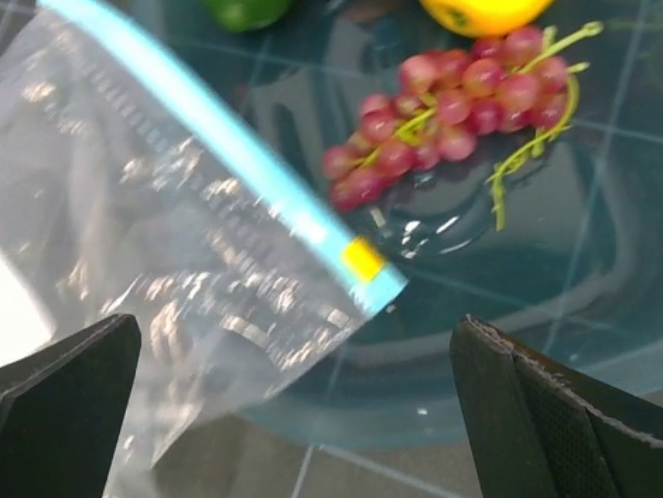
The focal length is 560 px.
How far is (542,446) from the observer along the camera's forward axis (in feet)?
0.316

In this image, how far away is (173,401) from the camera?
204 millimetres

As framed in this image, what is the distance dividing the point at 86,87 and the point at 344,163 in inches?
5.31

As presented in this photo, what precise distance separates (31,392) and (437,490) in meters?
0.251

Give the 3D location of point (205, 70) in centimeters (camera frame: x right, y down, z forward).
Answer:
(-8.4, -11.9, 36.6)

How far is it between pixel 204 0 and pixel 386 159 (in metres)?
0.147

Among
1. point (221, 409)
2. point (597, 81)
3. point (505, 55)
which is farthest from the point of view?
point (597, 81)

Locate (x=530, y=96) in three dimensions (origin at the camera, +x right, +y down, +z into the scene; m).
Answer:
(0.097, -0.074, 0.277)

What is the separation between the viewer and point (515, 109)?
28.2 cm

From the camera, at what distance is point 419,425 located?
0.299 metres

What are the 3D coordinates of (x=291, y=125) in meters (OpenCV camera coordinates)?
(-0.025, -0.077, 0.348)

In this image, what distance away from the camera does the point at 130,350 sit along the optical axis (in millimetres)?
142

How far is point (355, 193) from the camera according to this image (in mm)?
301

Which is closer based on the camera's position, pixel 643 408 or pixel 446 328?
pixel 643 408

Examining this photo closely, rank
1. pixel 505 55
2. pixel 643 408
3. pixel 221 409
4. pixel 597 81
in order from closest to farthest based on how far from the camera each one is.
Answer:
pixel 643 408, pixel 221 409, pixel 505 55, pixel 597 81

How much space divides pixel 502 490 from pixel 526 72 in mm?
226

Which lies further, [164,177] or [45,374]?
[164,177]

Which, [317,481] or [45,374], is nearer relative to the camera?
[45,374]

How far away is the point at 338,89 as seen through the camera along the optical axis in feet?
1.138

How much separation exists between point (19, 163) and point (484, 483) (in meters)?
0.229

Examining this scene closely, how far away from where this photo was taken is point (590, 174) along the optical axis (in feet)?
1.022

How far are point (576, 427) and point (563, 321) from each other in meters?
0.230

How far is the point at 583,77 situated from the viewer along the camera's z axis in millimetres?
323
